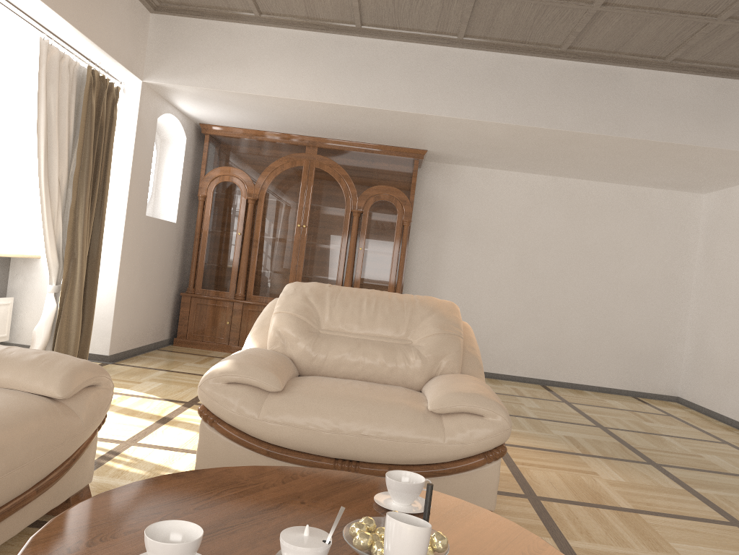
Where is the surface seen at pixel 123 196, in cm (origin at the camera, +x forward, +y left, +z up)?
(519, 200, 66)

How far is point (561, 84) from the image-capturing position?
5.09 meters

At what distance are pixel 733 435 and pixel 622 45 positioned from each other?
11.0 ft

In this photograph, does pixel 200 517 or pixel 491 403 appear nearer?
pixel 200 517

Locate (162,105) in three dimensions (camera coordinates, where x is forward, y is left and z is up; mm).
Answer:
(5676, 1834, 1520)

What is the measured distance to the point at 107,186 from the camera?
16.2 feet

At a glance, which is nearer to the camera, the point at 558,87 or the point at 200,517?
the point at 200,517

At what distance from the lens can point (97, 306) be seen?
205 inches

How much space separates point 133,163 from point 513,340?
4.31 m

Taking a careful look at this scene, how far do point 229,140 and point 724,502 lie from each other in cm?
532

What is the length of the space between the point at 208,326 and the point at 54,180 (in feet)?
8.39

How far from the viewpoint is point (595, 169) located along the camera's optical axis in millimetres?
6436

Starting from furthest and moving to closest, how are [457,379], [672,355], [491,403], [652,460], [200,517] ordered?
[672,355] → [652,460] → [457,379] → [491,403] → [200,517]

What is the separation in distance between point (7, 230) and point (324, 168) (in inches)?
115

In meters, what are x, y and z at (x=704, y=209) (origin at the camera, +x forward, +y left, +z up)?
(6.97, -3.65, 0.73)

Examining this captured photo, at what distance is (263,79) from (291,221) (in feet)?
5.80

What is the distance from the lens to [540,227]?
7076 millimetres

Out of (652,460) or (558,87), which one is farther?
(558,87)

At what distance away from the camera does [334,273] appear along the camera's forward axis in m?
6.58

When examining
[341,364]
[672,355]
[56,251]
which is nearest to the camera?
[341,364]

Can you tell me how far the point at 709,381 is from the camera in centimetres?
643

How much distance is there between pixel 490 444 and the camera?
256 cm

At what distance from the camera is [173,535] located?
1213 millimetres
